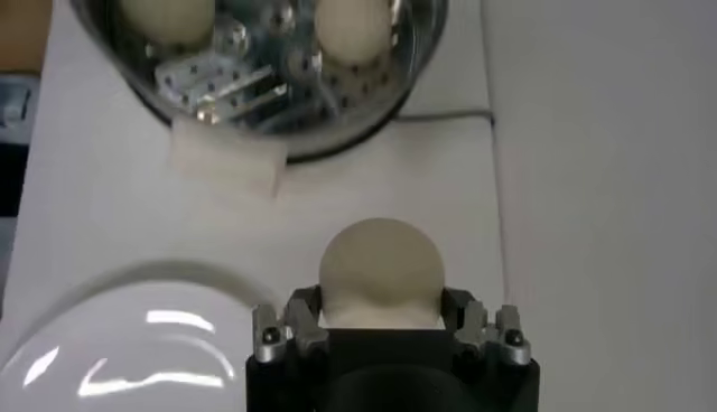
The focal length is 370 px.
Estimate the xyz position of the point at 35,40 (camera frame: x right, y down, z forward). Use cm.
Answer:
(-103.7, -53.7, 117.1)

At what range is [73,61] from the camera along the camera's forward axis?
456mm

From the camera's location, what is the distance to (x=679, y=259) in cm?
29.5

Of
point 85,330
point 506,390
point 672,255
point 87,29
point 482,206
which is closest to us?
point 506,390

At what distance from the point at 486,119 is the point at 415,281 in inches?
16.41

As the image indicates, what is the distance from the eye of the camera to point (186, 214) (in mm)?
449

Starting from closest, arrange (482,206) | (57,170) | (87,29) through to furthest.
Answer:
(87,29)
(57,170)
(482,206)

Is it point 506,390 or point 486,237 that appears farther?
point 486,237

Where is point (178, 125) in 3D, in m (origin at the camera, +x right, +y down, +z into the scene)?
(-0.136, -0.062, 0.273)

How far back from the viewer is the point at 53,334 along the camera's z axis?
37.5 centimetres

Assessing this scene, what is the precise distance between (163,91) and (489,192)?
42.7 centimetres

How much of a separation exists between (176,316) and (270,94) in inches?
10.37

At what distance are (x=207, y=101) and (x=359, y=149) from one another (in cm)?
22.5

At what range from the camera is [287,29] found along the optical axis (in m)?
0.36

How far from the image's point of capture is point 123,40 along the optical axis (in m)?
0.31

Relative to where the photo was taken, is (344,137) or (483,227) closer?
(344,137)

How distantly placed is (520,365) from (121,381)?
42.6 cm

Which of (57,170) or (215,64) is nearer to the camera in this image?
(215,64)

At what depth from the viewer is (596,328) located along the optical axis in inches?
14.53

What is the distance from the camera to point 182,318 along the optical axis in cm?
41.1

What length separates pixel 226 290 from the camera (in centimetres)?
44.2

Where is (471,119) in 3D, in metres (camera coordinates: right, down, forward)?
(0.163, -0.137, 0.556)

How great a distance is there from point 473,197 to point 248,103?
0.34 m
